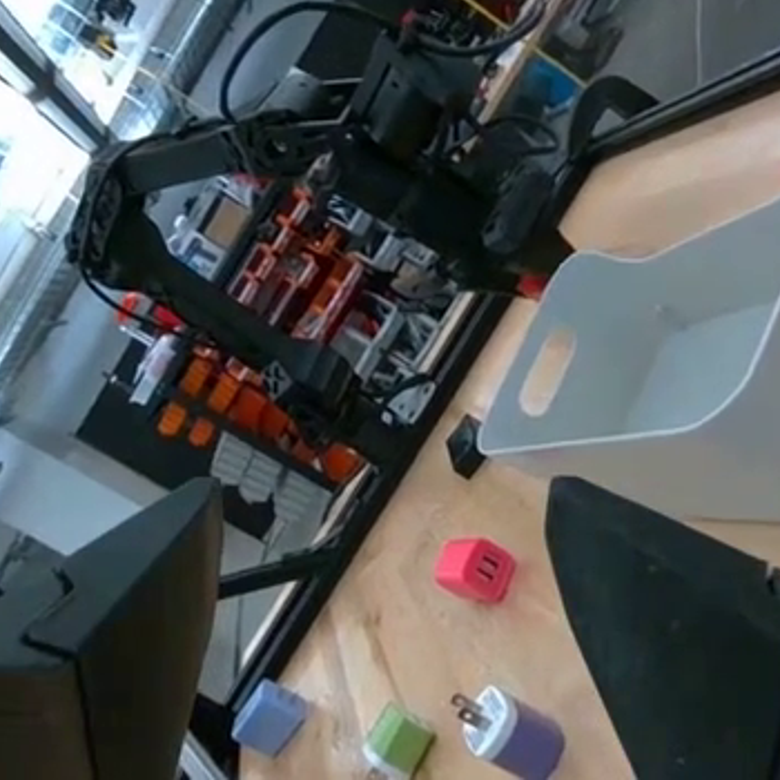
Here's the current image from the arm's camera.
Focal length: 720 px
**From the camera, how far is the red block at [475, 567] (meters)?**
0.455

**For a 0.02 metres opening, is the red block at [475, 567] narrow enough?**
nope

